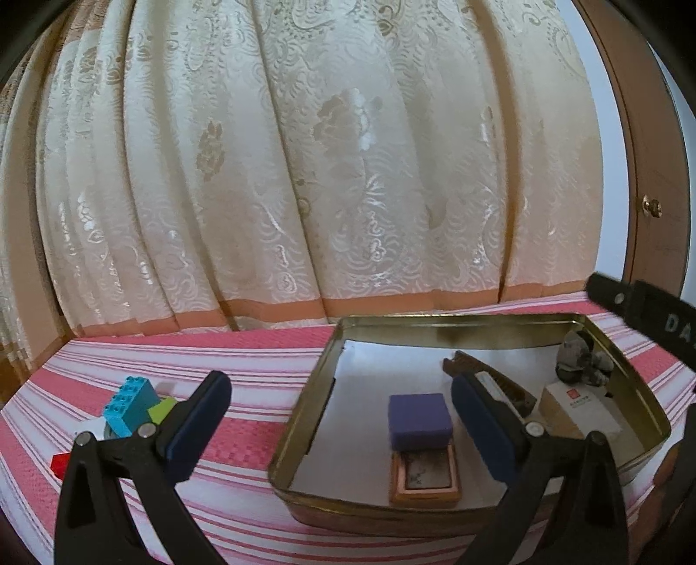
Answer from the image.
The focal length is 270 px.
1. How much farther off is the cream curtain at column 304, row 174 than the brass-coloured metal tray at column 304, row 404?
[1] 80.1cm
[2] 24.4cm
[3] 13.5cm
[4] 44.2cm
[3] 13.5cm
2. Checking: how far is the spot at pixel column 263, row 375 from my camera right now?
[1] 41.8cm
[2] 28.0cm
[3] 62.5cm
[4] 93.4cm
[2] 28.0cm
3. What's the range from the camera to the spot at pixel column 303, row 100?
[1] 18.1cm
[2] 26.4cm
[2] 26.4cm
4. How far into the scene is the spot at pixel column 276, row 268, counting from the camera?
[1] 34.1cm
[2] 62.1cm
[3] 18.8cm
[1] 34.1cm
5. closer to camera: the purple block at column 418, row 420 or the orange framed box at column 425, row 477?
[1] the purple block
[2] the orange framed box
[2] the orange framed box
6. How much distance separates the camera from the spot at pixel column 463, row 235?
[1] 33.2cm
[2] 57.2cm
[1] 33.2cm
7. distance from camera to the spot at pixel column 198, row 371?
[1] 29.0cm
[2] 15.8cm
[1] 29.0cm
